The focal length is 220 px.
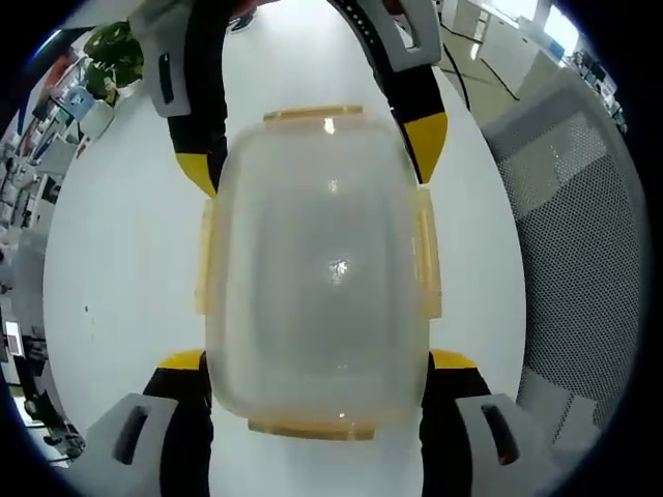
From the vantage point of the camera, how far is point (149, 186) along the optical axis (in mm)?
218

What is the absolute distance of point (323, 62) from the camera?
0.237 m

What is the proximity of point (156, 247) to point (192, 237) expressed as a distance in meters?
0.059

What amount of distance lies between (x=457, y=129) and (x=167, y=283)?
0.358 metres

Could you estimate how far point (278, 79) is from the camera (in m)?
0.235

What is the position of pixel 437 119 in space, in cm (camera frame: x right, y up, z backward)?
(4.7, 5.6, -7.3)

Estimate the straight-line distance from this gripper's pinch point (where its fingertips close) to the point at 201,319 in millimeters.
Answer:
122

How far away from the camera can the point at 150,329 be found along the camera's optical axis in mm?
174

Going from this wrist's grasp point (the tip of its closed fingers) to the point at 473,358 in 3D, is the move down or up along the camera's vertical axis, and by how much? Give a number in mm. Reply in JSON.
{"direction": "down", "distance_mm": 41}

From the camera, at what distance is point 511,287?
0.481ft

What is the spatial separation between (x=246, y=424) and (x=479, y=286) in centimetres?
24.1

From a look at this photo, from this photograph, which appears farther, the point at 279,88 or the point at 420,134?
the point at 279,88

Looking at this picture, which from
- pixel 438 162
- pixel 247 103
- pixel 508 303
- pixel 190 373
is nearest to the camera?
pixel 190 373

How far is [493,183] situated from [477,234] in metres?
0.068

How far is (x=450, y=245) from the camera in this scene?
6.39 inches

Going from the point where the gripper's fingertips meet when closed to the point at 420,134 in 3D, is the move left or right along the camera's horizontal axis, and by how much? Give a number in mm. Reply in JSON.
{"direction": "right", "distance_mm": 44}

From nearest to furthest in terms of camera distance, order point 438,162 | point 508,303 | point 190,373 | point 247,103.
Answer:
point 190,373 → point 508,303 → point 438,162 → point 247,103

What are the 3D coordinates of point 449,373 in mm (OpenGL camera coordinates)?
(52, -53, -73)

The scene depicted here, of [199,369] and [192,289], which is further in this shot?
[192,289]

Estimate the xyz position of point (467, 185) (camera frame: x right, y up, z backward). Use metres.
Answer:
(0.135, 0.062, -0.173)

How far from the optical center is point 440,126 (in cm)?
7.6

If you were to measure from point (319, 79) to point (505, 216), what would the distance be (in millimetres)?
276

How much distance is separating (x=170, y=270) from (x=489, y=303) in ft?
1.001

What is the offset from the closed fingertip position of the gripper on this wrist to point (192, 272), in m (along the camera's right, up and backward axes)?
(-0.127, 0.029, -0.057)

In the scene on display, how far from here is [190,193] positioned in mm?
202

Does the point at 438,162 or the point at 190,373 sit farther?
the point at 438,162

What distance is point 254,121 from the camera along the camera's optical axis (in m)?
0.217
